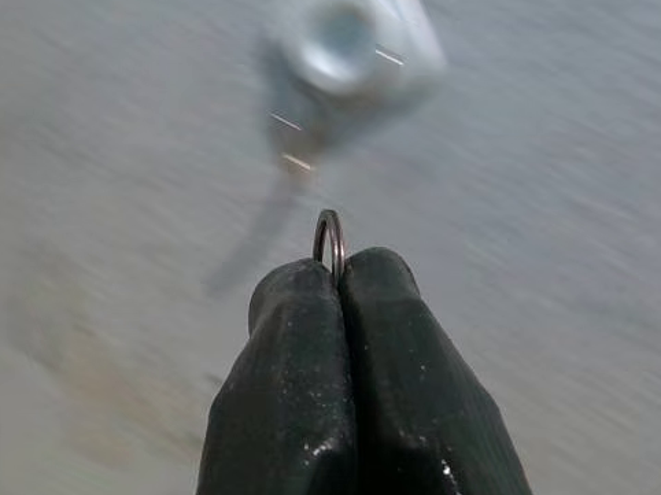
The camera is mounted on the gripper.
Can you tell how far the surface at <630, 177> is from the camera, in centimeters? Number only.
13.8
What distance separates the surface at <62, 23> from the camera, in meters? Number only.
0.204
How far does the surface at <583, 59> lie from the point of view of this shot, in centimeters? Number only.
13.9
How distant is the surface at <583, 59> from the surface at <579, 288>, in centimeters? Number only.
5.6
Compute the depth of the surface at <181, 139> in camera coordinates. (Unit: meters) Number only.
0.188
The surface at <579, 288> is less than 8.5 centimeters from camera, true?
no
